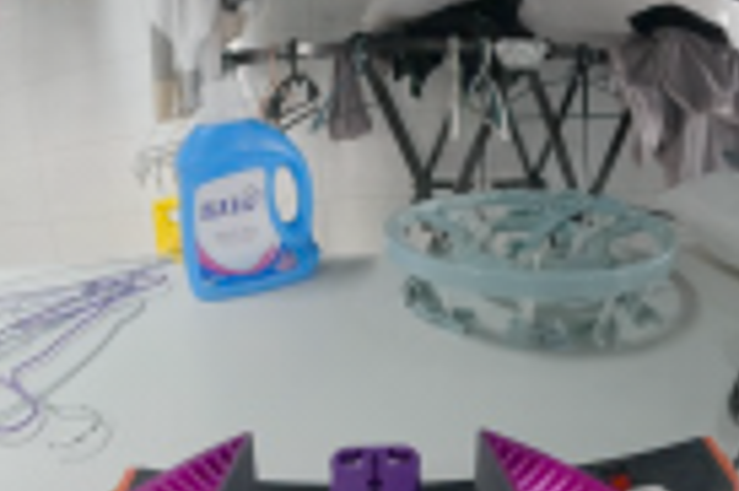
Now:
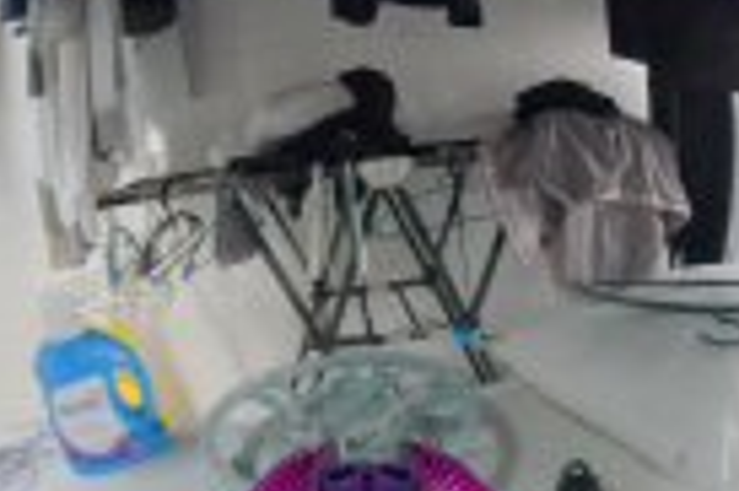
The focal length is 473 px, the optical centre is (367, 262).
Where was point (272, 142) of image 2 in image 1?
[396, 22]
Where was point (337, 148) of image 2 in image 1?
[473, 26]
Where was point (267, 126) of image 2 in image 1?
[393, 5]
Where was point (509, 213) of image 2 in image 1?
[638, 106]
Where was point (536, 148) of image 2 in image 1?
[660, 55]
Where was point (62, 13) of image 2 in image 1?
out of view
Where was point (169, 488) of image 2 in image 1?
[329, 306]
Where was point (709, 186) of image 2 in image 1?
out of view
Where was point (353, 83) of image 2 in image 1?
out of view
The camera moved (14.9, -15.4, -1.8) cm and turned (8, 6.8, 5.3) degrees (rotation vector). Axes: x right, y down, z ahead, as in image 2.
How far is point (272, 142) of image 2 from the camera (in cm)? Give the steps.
In image 1: (396, 22)
Lens distortion: too large to triangulate
Depth by eye ≈ 129.3 cm
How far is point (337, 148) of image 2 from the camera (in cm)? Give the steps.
In image 1: (473, 26)
Lens distortion: too large to triangulate
Depth by eye ≈ 111.2 cm
